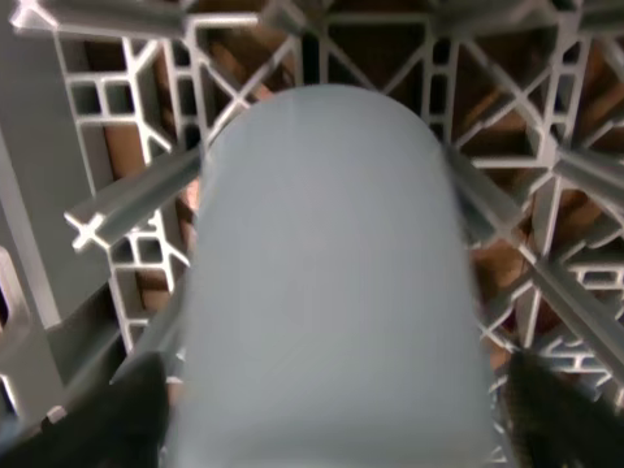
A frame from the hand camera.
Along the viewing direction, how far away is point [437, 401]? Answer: 7.5 cm.
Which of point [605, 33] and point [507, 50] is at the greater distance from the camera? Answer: Point [507, 50].
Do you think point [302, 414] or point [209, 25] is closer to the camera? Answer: Point [302, 414].
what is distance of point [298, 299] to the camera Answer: 8.4 cm.
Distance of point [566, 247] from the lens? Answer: 18.3 cm.
